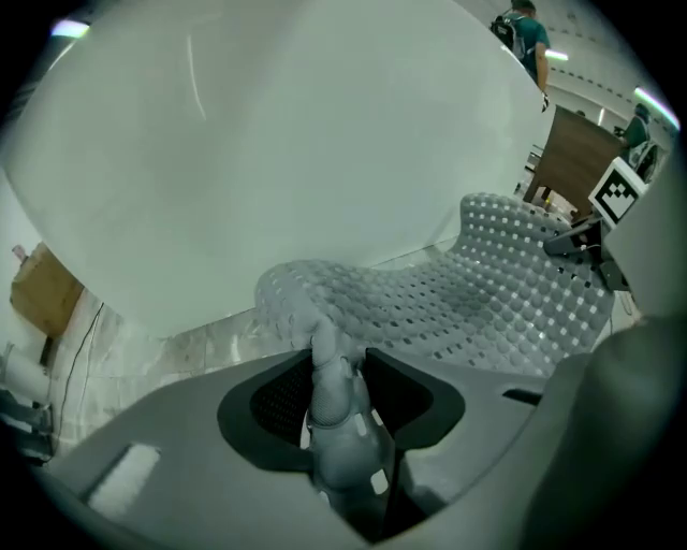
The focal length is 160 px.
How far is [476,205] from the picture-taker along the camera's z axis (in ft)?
0.932

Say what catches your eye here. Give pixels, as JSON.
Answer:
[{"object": "cardboard box", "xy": [44, 289]}]
